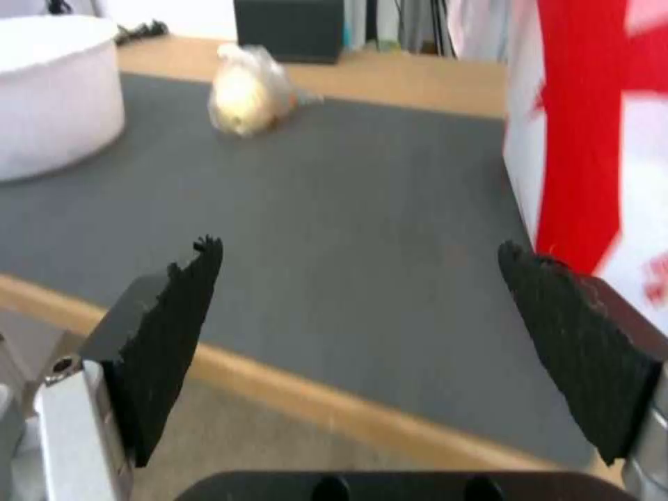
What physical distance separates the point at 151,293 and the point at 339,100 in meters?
0.489

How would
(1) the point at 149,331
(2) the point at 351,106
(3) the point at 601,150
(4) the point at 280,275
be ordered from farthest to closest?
(2) the point at 351,106 > (4) the point at 280,275 > (3) the point at 601,150 > (1) the point at 149,331

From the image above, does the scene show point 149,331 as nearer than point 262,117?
Yes

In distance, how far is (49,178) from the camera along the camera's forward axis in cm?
36.3

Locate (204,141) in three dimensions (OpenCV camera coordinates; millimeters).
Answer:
(-167, -104, 433)

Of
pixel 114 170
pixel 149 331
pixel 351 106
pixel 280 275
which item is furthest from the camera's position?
pixel 351 106

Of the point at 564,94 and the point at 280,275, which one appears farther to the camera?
the point at 280,275

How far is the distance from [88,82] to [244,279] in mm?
280

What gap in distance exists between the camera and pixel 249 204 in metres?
0.331

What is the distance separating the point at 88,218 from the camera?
1.025 ft

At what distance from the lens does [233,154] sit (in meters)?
0.407

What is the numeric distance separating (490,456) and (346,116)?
15.28 inches

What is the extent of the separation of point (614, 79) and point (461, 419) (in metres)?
0.152

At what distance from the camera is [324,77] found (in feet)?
2.043

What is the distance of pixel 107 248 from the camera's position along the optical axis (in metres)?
0.285

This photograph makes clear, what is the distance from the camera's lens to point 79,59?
14.06 inches

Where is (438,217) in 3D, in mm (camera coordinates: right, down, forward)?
(97, -23, 318)

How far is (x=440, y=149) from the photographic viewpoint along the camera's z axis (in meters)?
0.412

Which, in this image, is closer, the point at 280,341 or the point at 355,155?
the point at 280,341

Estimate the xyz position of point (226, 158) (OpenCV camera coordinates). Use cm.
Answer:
(-12.8, -8.0, 39.8)

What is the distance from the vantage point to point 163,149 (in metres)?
0.415

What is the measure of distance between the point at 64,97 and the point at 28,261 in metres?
0.152

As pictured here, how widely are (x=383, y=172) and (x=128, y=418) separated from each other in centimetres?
32.5
